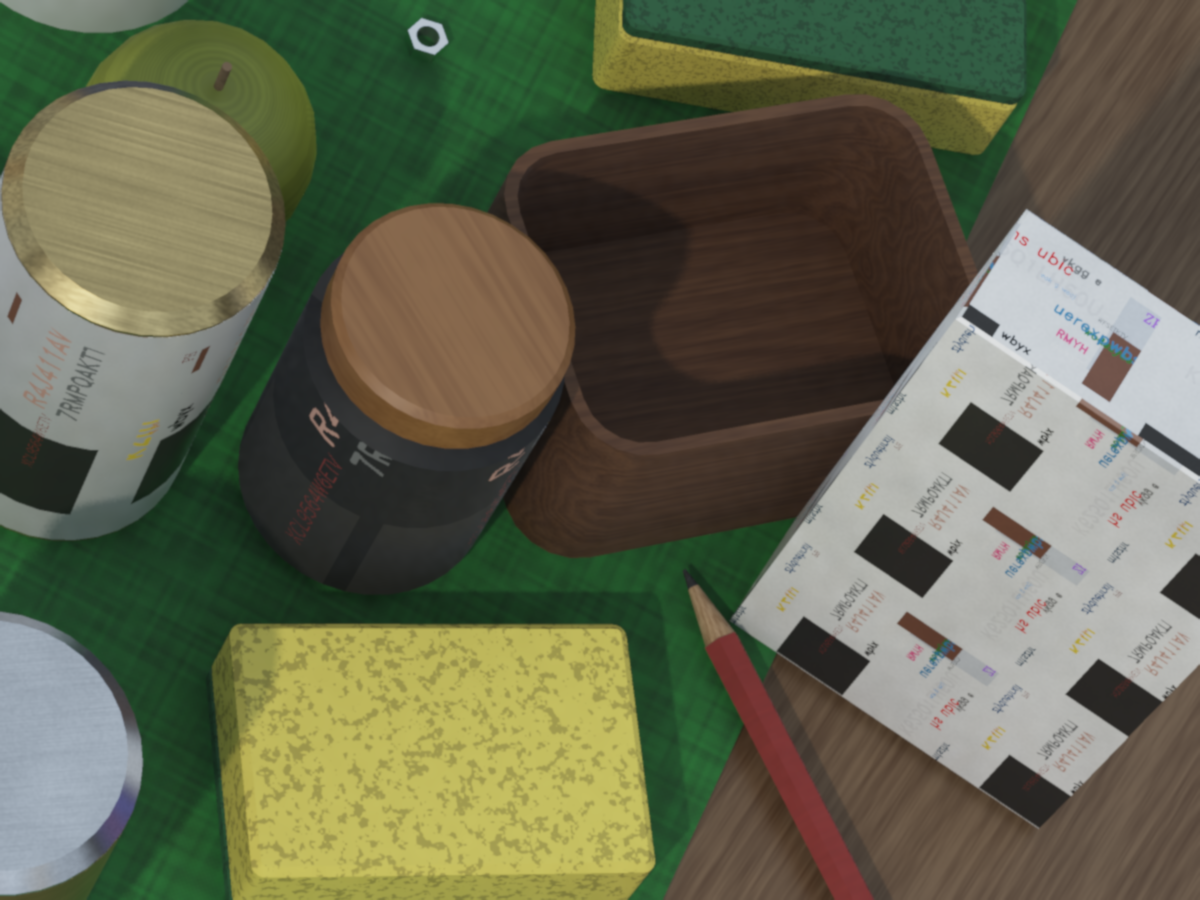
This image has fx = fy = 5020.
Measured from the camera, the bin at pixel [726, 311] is 1.3 m away.
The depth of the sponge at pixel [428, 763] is 1.2 m.
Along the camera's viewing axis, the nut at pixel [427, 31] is 1.3 m out.
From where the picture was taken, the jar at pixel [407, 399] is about 1.2 m away.
